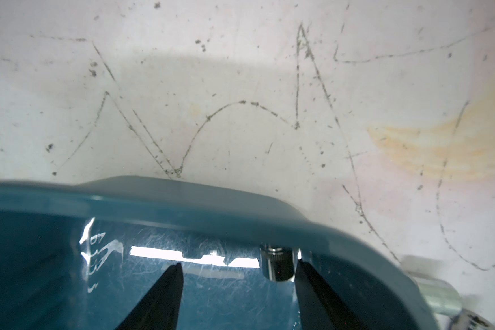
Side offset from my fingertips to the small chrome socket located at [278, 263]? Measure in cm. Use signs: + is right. 2.1
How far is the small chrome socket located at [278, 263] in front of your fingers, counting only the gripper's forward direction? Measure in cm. 0.6
